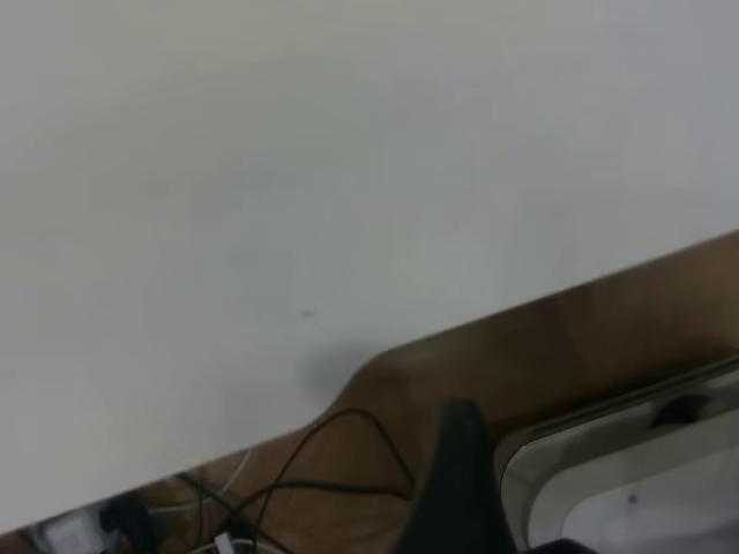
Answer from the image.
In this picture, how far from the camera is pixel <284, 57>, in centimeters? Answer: 40.2
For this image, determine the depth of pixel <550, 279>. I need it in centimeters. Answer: 38.5
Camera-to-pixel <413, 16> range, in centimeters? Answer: 40.8
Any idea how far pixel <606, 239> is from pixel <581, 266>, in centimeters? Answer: 2.0
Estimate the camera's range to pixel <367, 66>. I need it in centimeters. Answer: 40.3
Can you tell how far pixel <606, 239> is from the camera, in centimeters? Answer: 38.8
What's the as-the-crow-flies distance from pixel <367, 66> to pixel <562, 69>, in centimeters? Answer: 11.1
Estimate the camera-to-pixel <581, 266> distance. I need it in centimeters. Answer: 38.6
